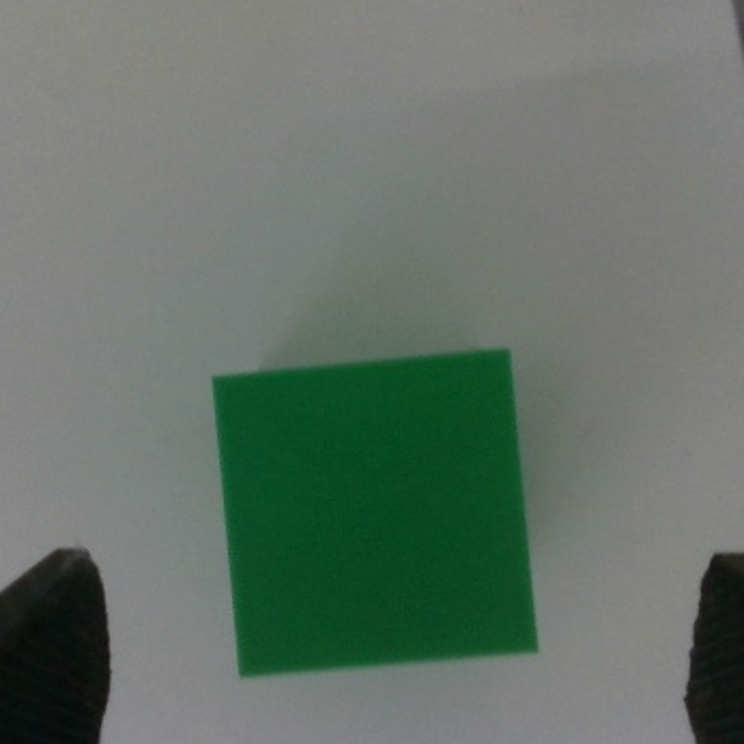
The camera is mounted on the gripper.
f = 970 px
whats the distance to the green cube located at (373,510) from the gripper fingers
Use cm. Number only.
3.8
